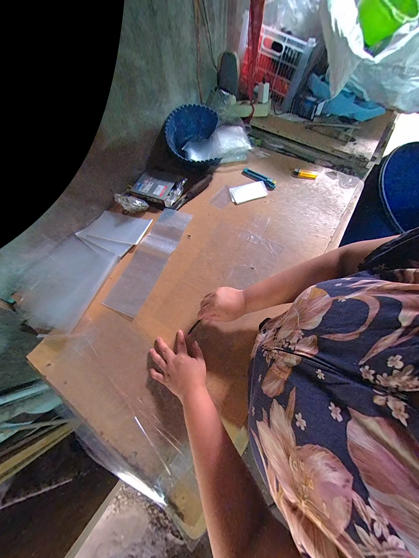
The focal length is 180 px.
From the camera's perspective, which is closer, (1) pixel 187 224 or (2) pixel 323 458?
(2) pixel 323 458

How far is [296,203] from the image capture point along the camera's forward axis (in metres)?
0.606

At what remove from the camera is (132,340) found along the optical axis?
45.0 centimetres

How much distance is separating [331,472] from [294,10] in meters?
1.170

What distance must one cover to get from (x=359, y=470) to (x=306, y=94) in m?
1.044

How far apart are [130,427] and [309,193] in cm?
83.9

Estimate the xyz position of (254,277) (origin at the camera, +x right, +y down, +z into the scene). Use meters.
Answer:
(0.128, -0.004, 0.507)

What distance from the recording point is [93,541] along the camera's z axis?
978 mm

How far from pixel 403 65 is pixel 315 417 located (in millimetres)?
1150

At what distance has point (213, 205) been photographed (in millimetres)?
627

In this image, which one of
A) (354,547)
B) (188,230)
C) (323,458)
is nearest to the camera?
(354,547)

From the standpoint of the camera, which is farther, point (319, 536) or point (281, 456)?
point (281, 456)

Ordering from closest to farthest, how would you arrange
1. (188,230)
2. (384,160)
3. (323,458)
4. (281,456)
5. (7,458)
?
(323,458) → (281,456) → (188,230) → (7,458) → (384,160)

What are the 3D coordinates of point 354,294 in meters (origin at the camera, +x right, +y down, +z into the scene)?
(0.163, 0.017, 0.201)

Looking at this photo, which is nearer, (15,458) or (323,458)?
(323,458)

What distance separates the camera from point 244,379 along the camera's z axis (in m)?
0.401

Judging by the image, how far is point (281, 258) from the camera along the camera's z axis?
523 mm

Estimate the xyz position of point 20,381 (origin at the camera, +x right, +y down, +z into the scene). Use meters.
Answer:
(-0.732, 0.398, 0.696)

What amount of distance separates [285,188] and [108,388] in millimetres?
791

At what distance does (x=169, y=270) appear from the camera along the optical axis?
528mm

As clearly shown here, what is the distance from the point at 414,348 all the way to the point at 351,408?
71mm

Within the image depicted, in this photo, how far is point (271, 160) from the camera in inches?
28.10

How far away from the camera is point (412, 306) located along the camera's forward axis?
158 mm
